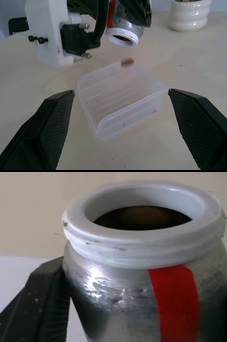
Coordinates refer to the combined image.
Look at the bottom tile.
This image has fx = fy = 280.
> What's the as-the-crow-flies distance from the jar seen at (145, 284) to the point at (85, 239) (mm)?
18 mm
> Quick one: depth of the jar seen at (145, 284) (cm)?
6.4 cm
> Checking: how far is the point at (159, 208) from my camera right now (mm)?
82 mm
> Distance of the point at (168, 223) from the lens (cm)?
8.3 cm
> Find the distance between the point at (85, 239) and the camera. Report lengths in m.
0.066 m
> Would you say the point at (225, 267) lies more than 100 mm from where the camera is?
No
